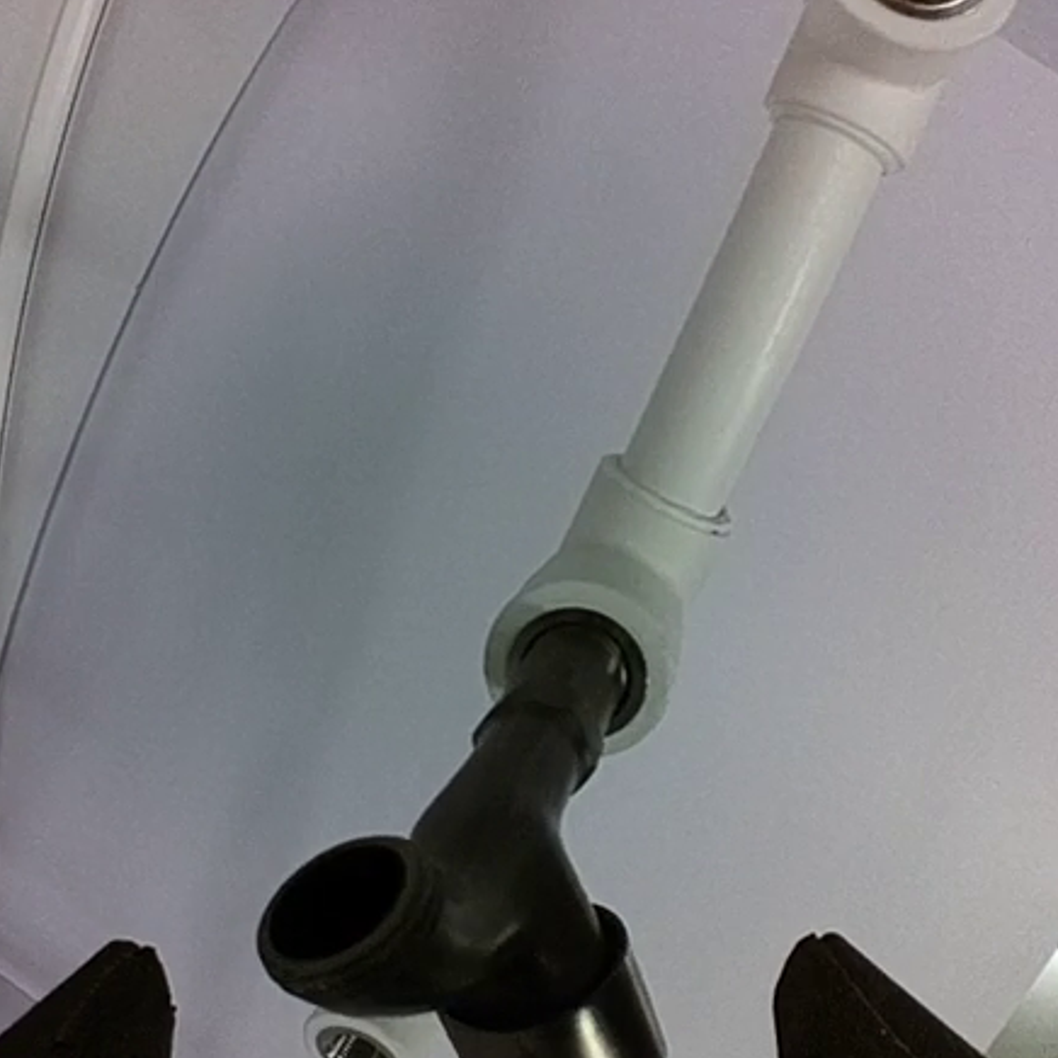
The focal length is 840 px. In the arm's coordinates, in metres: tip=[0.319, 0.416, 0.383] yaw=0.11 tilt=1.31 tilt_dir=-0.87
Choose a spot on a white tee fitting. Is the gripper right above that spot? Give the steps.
White tee fitting: pixel (867, 64)
Where the gripper would land: left of the image
Offset right in the image ≈ 0.168 m
Offset up in the image ≈ -0.006 m
Image right, in the arm's axes = (cos(yaw), sin(yaw)) = (cos(0.11), sin(0.11)) = (0.994, 0.110)
Image up, in the arm's axes = (-sin(yaw), cos(yaw)) = (-0.110, 0.994)
Move = offset right × image right + offset up × image up = 0.168 × (0.994, 0.110) + (-0.006) × (-0.110, 0.994) = (0.168, 0.013) m
Goal = tip + move = (0.319, 0.416) + (0.168, 0.013) = (0.487, 0.429) m
Length of the move = √(0.168² + 0.013²) = 0.169 m
Lined up (within 0.02 m)? 0.169 ≥ 0.02, so no
